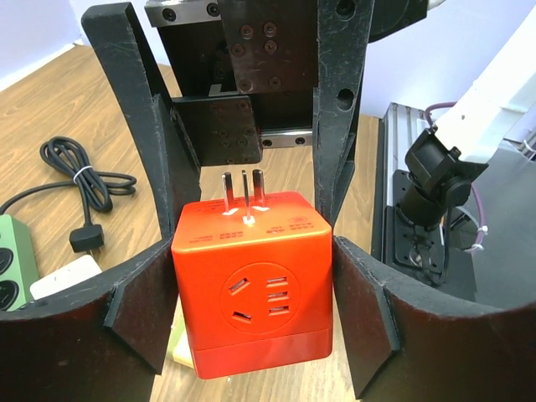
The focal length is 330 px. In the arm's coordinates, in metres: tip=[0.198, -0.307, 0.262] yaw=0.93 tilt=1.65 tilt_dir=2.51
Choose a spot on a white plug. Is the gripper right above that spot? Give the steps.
White plug: at (82, 268)
Spot straight below the gripper: (257, 241)
Offset right in the image ≈ -0.168 m
Offset up in the image ≈ 0.090 m (measured in the arm's xy plane; from this camera angle, the point appears below the landing spot)
Image right, in the arm's axes = (cos(yaw), sin(yaw)) = (cos(0.93), sin(0.93)) = (0.598, 0.802)
Image up, in the arm's axes = (-sin(yaw), cos(yaw)) = (-0.802, 0.598)
Move = offset right × image right + offset up × image up = -0.168 × (0.598, 0.802) + 0.090 × (-0.802, 0.598) = (-0.173, -0.081) m
New position = tip + move = (0.198, -0.307) + (-0.173, -0.081) = (0.025, -0.388) m
Length of the move = √((-0.173)² + (-0.081)²) = 0.191 m
Lined up (within 0.02 m)? 0.191 ≥ 0.02, so no
